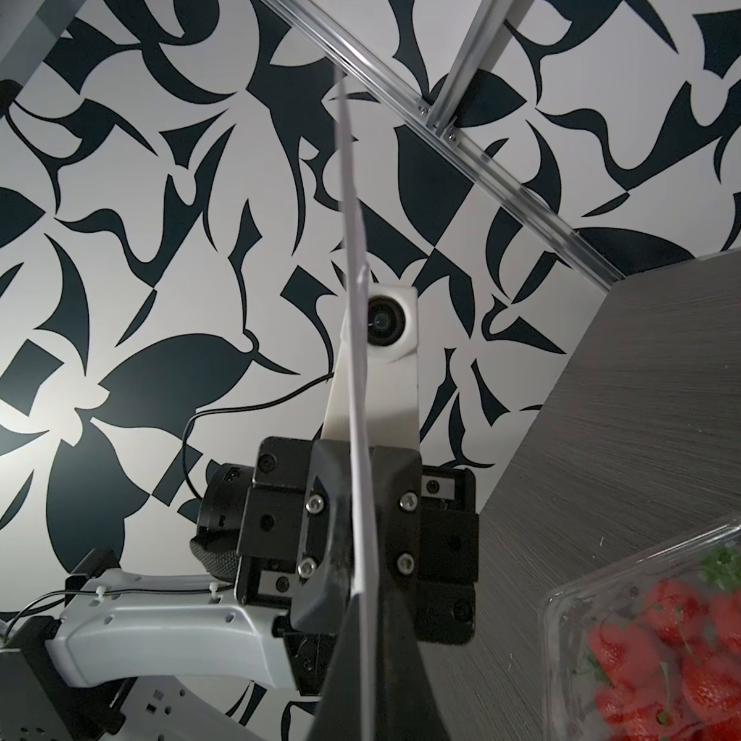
* **gap fingertips the strawberry box at pixel (725,636):** 0.286 m
